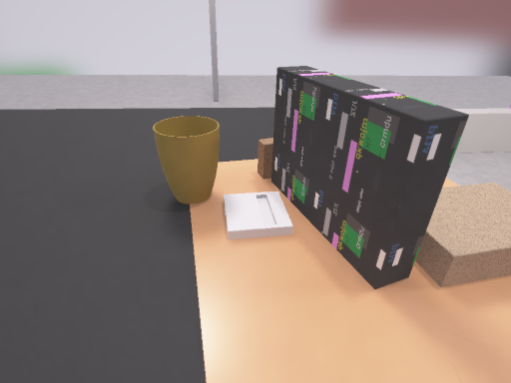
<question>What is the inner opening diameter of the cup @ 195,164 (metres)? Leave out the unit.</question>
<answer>0.079</answer>
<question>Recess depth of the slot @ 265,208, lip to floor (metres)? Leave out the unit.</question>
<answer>0.006</answer>
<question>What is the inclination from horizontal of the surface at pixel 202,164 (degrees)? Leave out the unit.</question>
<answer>84</answer>
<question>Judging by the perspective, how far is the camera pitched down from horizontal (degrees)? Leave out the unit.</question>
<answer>30</answer>
